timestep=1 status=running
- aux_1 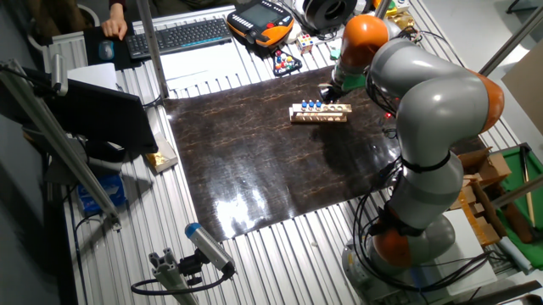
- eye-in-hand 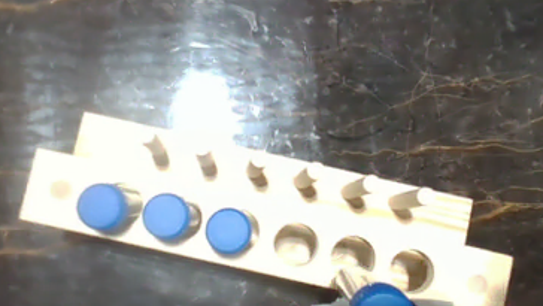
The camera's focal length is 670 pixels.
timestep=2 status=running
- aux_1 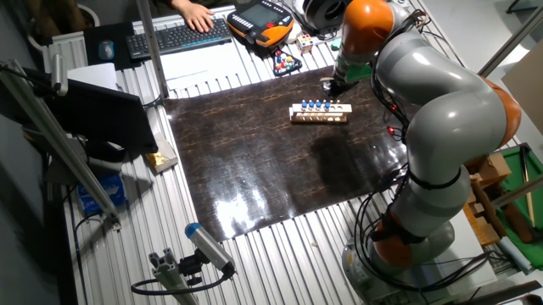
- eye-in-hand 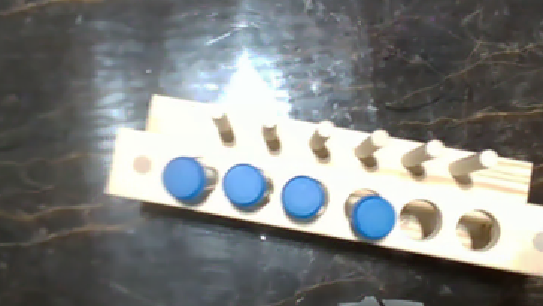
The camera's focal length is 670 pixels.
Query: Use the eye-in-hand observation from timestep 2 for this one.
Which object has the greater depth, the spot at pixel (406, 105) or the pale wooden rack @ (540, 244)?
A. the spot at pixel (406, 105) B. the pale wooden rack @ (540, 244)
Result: A.
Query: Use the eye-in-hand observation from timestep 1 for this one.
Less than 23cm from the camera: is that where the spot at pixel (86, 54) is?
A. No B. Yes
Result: A.
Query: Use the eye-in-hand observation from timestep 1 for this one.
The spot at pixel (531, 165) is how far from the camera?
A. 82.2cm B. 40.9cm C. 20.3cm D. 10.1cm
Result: B.
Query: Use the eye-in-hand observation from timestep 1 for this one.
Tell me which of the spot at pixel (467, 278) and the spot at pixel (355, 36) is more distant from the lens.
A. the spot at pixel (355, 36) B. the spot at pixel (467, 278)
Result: A.
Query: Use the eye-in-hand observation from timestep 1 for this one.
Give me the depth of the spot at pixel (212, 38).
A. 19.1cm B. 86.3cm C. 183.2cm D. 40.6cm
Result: D.
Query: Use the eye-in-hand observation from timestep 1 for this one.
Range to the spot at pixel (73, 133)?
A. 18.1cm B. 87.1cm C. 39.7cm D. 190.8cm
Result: C.
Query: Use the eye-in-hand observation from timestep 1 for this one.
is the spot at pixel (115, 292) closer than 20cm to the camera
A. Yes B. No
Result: B.
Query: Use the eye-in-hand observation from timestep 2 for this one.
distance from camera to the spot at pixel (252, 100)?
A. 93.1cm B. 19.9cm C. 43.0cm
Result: C.
